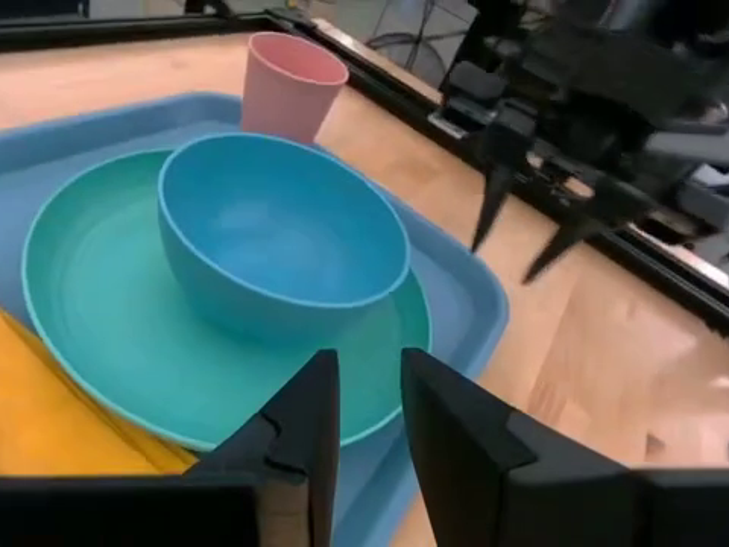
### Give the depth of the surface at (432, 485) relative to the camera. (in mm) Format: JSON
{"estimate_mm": 86}

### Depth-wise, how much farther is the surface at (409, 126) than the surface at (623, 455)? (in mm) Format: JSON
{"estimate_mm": 288}

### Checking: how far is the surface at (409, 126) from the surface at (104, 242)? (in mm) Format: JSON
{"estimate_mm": 469}

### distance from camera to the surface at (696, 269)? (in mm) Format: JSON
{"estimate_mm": 664}

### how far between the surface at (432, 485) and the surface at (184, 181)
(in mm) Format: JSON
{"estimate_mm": 260}

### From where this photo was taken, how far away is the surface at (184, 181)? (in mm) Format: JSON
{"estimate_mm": 295}

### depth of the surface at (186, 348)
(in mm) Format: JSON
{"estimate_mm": 288}

